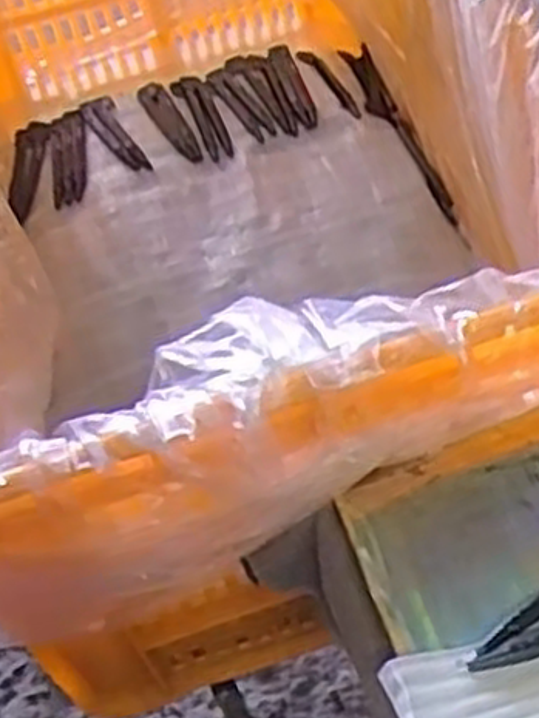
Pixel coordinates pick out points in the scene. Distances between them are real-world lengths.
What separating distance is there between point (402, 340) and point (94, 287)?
31.6cm

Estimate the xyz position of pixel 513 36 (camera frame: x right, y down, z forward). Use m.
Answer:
(0.119, -0.157, 0.538)

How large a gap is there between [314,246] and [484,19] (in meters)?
0.193

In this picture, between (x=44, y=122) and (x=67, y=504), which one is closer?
(x=67, y=504)

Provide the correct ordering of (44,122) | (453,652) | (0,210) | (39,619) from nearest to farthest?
(453,652) < (39,619) < (0,210) < (44,122)

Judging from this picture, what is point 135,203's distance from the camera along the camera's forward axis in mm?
752

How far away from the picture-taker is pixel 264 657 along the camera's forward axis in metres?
0.634

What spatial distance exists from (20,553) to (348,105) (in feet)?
1.542

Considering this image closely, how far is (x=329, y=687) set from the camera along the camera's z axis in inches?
36.82

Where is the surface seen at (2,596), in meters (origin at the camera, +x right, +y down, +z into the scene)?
(-0.117, 0.104, 0.481)

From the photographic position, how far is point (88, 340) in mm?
706

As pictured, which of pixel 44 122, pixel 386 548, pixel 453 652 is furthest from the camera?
pixel 44 122

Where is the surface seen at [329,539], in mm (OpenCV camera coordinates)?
(24, 73, 442)

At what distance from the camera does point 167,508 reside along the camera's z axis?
18.04 inches

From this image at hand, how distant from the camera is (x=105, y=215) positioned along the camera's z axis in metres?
0.744

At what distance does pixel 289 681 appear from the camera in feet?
3.089

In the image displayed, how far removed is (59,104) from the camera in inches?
32.04

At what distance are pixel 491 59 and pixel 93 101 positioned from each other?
13.83 inches

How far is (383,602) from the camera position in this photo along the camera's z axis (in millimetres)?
412

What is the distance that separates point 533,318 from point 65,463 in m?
0.192

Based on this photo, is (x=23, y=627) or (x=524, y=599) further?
(x=23, y=627)

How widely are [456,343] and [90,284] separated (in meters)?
0.333

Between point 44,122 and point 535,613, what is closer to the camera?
point 535,613
